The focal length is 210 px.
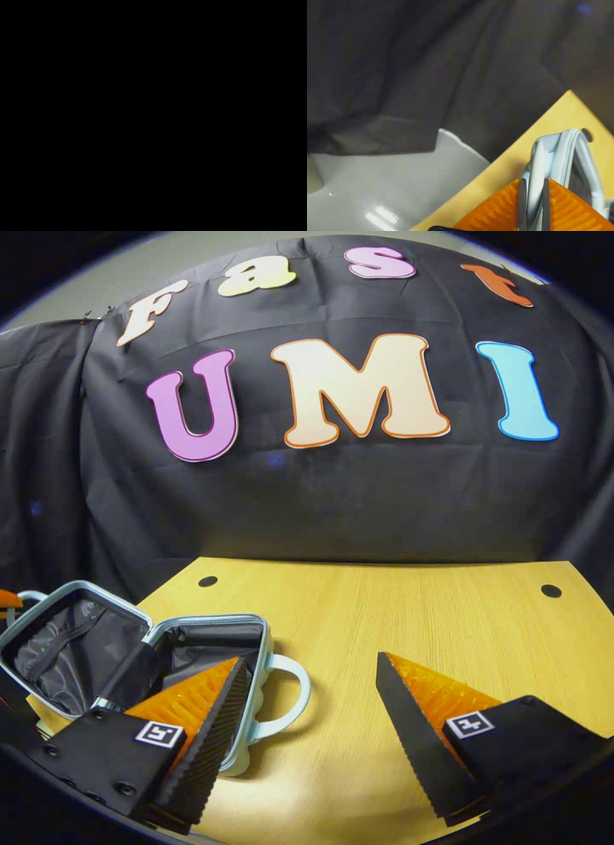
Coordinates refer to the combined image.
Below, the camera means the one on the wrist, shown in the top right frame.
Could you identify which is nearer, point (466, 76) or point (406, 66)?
point (406, 66)

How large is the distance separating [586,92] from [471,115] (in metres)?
0.55

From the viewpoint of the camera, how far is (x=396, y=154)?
3.310 feet

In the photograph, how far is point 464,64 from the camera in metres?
0.74

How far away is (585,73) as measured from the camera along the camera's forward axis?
53.6cm

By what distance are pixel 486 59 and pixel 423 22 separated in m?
0.31

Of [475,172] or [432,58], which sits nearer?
[432,58]

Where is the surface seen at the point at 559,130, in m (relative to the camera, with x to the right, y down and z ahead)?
(0.252, 0.050, 0.477)

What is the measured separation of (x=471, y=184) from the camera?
1.011 feet

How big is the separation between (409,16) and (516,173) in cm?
47.9

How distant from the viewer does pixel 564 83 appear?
0.62m

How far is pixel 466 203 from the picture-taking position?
283mm

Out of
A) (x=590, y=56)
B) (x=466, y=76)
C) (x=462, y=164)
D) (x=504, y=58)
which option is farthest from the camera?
(x=462, y=164)

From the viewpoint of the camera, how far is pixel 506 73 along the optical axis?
2.380ft

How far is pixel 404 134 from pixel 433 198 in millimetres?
368

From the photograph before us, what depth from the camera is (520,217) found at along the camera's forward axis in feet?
0.29

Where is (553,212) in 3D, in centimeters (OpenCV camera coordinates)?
(4.3, 6.0, 8.9)

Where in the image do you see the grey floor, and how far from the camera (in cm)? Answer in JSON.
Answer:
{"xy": [386, 194], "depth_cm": 87.2}
